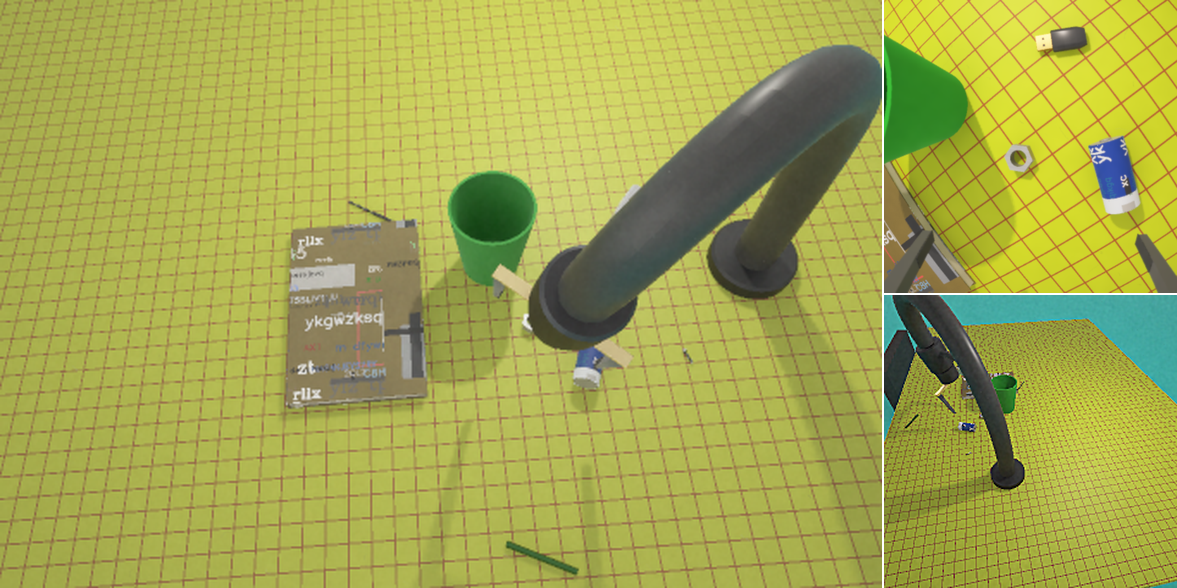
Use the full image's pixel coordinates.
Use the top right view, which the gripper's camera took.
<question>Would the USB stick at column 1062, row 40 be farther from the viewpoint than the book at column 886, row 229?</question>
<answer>Nope.</answer>
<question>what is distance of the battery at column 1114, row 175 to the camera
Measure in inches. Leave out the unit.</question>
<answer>6.6</answer>
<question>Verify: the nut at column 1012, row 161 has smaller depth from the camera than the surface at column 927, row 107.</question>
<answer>Nope.</answer>
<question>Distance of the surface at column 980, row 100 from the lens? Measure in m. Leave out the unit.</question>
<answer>0.213</answer>
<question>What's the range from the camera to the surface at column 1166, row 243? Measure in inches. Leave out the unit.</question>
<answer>7.4</answer>
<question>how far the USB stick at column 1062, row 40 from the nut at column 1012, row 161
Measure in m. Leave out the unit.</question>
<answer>0.099</answer>
